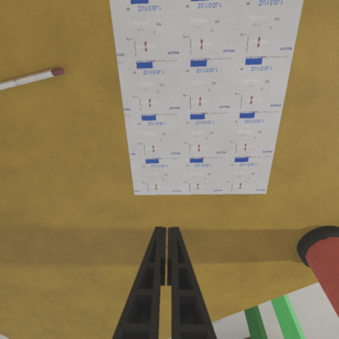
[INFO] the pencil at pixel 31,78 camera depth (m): 0.30
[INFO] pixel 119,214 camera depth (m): 0.41
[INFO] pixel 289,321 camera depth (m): 1.29
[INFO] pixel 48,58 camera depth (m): 0.29
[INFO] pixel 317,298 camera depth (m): 1.69
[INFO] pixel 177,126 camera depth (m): 0.33
